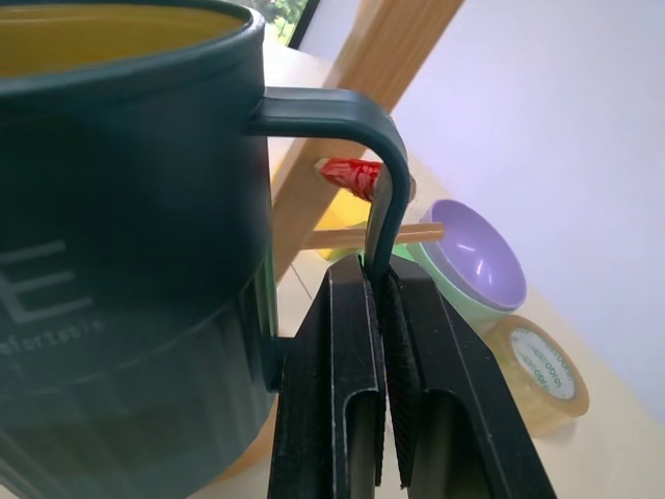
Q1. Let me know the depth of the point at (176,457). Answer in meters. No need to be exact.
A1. about 0.09m

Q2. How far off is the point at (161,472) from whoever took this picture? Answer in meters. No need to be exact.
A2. about 0.09m

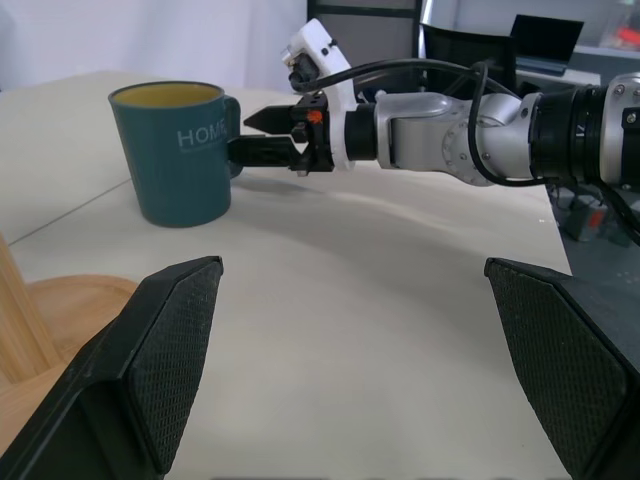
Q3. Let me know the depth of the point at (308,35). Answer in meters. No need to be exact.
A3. about 0.29m

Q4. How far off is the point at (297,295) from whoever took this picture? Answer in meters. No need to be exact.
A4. about 0.26m

